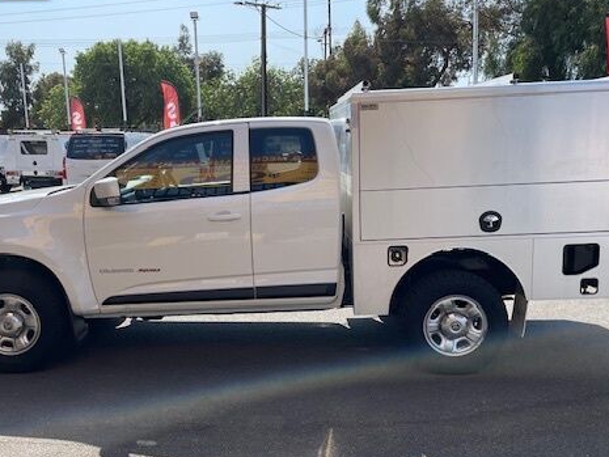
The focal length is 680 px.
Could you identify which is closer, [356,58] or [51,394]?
[51,394]

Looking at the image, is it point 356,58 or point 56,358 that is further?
point 356,58

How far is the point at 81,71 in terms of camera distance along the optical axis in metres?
62.0

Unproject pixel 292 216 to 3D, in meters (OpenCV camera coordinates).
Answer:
(-0.09, -0.09, 5.28)

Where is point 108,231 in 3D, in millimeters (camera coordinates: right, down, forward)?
(-1547, 21, 5288)

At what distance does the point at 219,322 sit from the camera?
7.03 metres

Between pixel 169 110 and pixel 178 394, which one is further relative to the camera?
pixel 169 110

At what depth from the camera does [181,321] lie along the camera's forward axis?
280 inches

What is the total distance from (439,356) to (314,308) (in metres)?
1.06

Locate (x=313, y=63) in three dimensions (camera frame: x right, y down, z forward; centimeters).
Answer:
(59, -1087, 4517)

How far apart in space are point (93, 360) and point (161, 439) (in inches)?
70.8

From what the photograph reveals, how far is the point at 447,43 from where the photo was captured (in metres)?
35.4

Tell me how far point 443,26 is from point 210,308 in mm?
32614

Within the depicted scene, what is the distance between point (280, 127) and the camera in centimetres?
542

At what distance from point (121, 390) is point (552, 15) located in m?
25.6

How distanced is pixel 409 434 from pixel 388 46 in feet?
110

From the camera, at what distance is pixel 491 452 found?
4076mm

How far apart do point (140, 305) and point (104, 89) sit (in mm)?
60335

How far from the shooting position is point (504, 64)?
99.9ft

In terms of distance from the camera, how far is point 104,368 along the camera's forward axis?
5604 millimetres

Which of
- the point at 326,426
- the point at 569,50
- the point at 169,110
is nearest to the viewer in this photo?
the point at 326,426

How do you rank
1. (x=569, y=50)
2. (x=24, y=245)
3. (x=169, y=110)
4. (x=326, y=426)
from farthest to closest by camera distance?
1. (x=169, y=110)
2. (x=569, y=50)
3. (x=24, y=245)
4. (x=326, y=426)

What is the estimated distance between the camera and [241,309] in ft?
17.9
